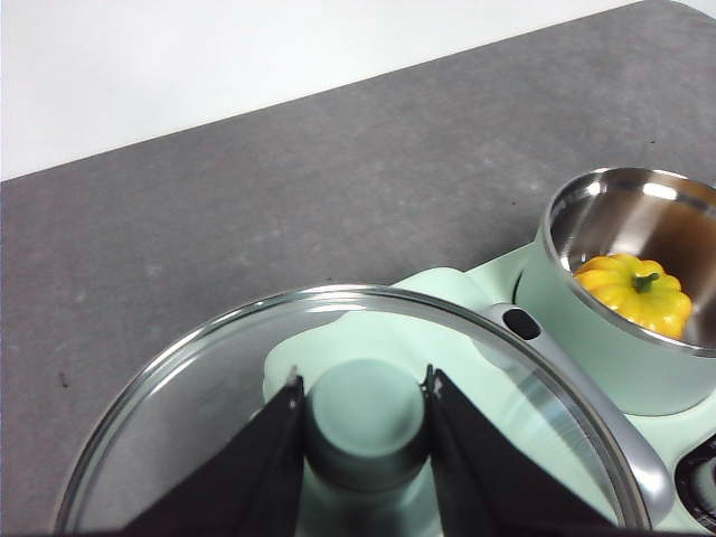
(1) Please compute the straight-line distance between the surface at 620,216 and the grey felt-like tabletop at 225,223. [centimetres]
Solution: 36.3
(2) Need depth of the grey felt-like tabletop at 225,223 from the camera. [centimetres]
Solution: 52.2
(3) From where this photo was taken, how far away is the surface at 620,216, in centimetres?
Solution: 38.3
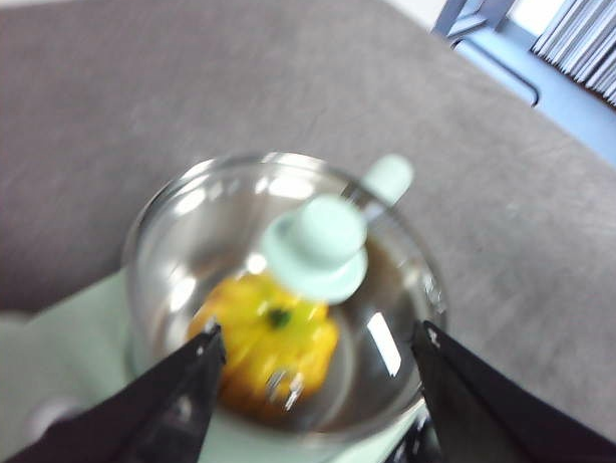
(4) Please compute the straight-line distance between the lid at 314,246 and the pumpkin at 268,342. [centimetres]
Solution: 7.6
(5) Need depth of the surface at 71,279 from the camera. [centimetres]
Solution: 33.3
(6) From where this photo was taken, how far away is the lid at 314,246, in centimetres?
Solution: 18.8
